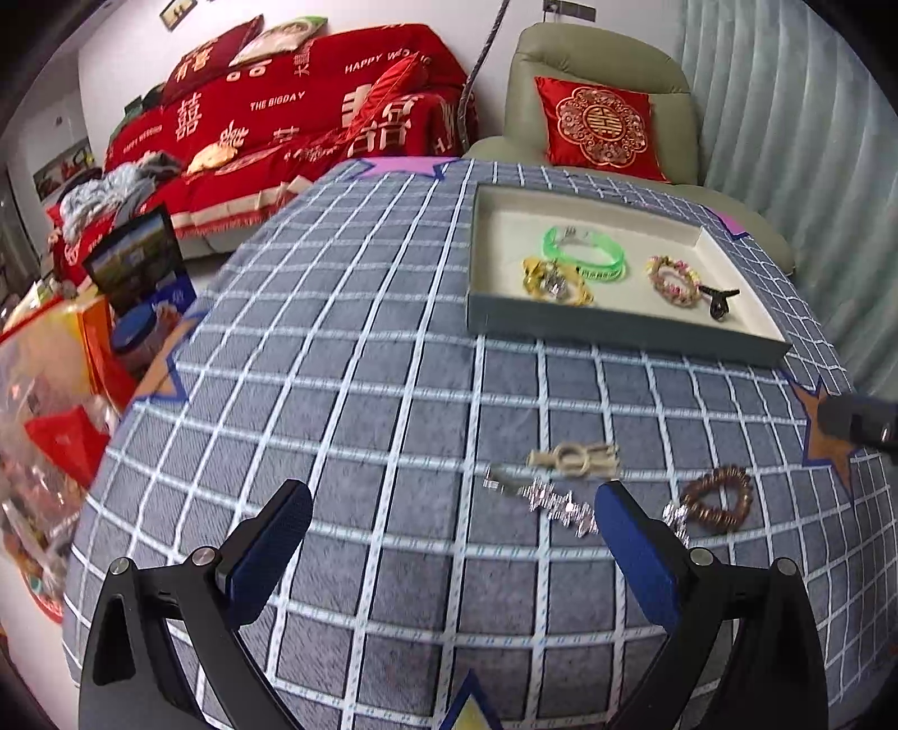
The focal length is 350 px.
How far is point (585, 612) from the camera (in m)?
0.126
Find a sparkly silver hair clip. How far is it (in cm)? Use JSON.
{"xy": [540, 492], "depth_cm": 16.4}
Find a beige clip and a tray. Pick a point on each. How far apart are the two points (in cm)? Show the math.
Beige clip: at (575, 460), depth ≈ 17.3 cm
Tray: at (512, 219), depth ≈ 33.9 cm
Difference in the image plane ≈ 21.8 cm
Depth difference = 33.9 - 17.3 = 16.6 cm
Total distance = √(difference in the image plane² + depth difference²) = √(21.8² + 16.6²) = 27.4 cm
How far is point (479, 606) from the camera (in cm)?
13.1
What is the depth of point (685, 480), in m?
0.164
